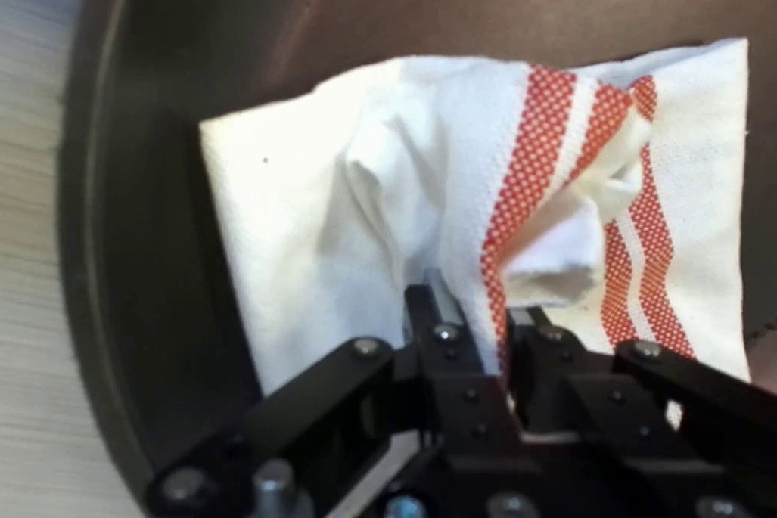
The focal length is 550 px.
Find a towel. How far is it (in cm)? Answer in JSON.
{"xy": [533, 178], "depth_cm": 13.0}
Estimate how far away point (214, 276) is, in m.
0.174
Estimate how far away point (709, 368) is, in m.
0.118
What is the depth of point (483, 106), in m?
0.135
